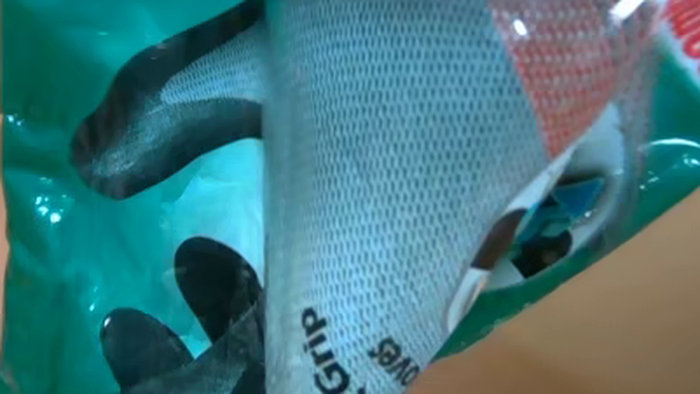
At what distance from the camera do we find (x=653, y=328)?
2.197ft

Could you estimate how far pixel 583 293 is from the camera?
64.4 centimetres

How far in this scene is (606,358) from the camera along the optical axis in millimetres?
715

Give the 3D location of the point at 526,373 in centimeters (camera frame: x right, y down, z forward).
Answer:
(20.9, 21.1, 69.7)

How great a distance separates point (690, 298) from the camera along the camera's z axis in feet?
2.07

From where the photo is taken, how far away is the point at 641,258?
0.60 metres

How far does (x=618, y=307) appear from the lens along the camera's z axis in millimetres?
653

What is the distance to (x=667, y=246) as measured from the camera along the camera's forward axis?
0.59 metres

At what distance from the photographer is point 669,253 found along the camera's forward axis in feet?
1.94

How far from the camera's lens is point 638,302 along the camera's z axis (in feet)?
2.12
